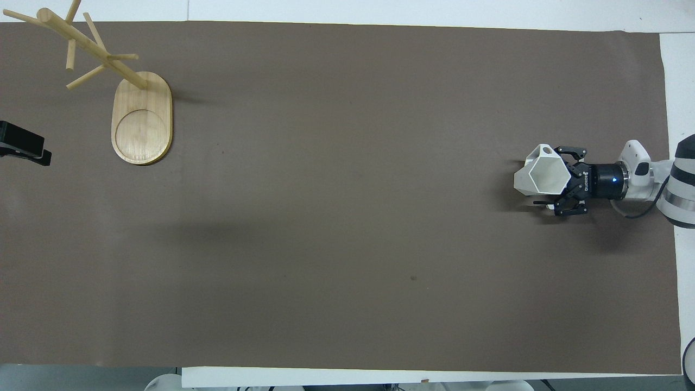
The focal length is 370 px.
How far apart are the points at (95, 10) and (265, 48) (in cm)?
42.3
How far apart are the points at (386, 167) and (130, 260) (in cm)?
61.8
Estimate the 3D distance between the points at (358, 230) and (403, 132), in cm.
25.4
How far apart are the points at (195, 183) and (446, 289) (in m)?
0.62
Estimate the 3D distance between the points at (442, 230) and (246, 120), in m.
0.52
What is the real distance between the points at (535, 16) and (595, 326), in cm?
73.8
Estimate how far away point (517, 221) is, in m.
0.85
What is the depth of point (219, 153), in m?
0.86
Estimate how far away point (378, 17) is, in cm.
89.0
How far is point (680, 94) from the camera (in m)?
0.88
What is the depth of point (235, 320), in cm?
83.0
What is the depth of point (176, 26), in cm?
88.4
